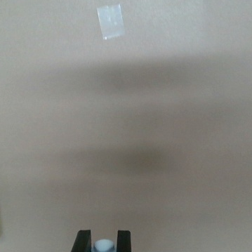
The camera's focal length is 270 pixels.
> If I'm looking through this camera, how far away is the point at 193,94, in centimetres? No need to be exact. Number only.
30
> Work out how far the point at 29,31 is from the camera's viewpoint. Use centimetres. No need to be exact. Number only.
29
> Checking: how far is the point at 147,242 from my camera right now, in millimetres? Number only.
368
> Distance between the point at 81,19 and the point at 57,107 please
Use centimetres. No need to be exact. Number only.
10
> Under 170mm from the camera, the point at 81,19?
No.
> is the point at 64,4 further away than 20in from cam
No.
